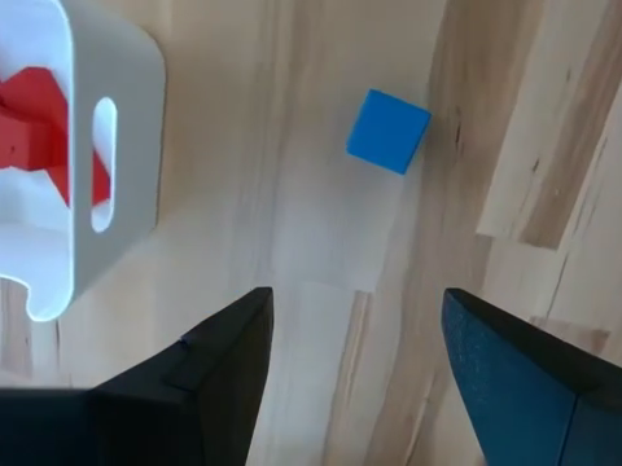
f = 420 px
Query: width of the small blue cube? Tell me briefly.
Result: For the small blue cube, the width is 0.029 m.
